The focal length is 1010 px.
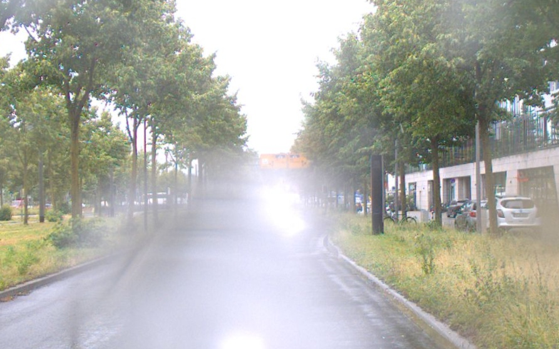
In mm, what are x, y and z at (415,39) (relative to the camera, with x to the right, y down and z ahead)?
(3622, -3407, 26831)

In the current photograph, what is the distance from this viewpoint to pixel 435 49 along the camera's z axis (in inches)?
1065

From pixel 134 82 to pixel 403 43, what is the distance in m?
13.0

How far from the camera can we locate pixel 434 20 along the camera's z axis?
2975 cm

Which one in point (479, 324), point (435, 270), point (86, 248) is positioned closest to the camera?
point (479, 324)

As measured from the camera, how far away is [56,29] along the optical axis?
2689 centimetres

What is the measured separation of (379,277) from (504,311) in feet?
28.5

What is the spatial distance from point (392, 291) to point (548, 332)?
8.50m

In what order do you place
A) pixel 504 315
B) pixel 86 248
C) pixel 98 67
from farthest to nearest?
pixel 98 67 → pixel 86 248 → pixel 504 315

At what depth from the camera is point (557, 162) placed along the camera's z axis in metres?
68.3

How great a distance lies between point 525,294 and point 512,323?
2.24 ft

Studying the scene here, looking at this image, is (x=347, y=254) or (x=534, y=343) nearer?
(x=534, y=343)

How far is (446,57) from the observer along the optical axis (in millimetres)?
29820

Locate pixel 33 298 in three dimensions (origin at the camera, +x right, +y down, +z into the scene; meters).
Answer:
(-3.82, 1.84, 15.70)

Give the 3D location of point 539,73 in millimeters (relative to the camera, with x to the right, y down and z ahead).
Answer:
(7644, -2832, 29672)

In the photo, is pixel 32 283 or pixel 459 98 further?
pixel 459 98

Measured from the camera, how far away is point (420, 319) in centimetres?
1455

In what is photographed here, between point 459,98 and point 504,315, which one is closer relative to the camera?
point 504,315

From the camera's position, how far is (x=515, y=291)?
11164 millimetres

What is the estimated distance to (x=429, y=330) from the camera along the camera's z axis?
13.8 metres

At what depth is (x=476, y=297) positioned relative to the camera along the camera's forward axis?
38.0 feet

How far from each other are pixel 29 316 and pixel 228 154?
67452 millimetres

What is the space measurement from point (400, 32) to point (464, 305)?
16325 mm
